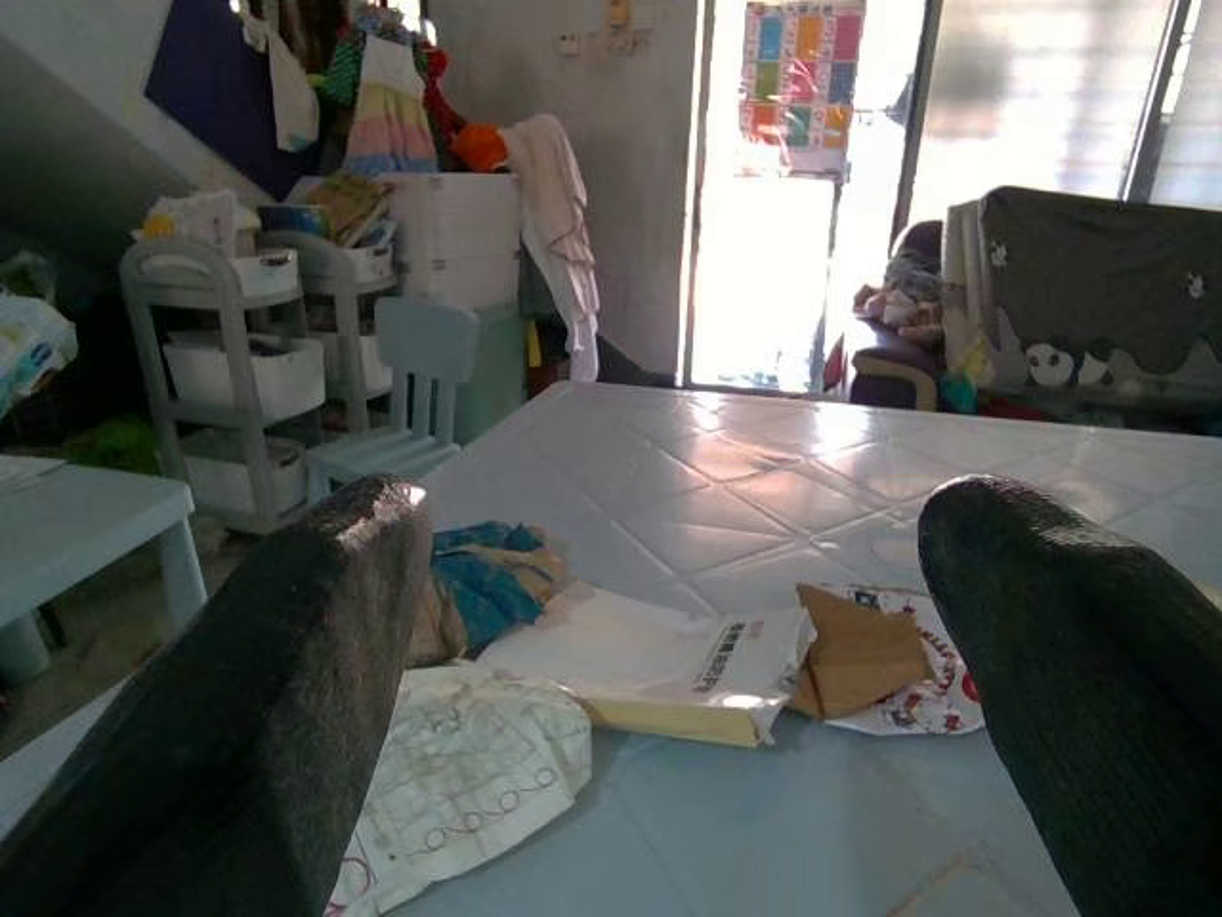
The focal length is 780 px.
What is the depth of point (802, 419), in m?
0.847
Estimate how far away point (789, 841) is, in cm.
29.3
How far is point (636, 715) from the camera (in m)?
0.334
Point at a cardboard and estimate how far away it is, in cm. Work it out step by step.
Location: (863, 658)
Endpoints: (809, 651), (925, 657)
Span in the image = √((925 - 809)² + (657 - 651)²) = 116 px
True span ≈ 5.6 cm
Distance from the camera = focal length · true span / span in the image = 780 · 5.6 / 116 = 37.7 cm
